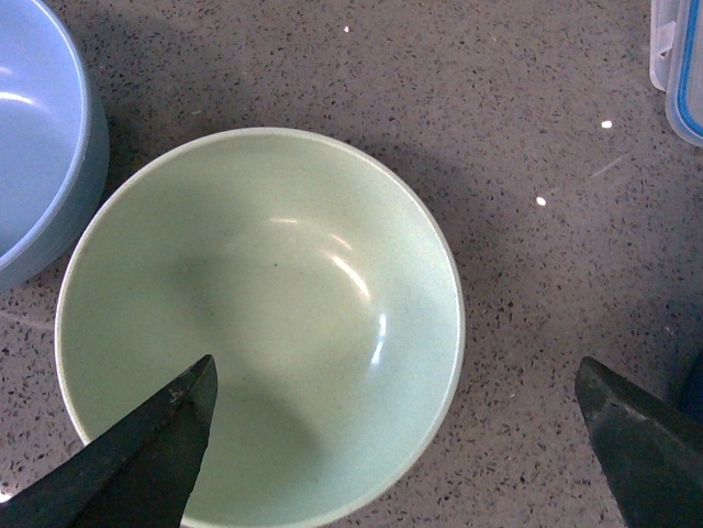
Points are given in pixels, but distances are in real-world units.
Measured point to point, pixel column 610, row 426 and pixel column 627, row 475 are 0.9 cm apart.
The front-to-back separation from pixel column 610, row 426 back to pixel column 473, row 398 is 11.0 cm.
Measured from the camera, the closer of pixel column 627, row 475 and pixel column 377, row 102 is pixel column 627, row 475.
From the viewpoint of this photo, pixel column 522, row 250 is 21.1 cm away.
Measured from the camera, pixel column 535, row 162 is 22.0 cm away.
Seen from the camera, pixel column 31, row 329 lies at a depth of 19.1 cm.
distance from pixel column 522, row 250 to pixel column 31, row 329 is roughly 22.8 cm
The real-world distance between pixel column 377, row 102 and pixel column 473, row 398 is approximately 15.0 cm.
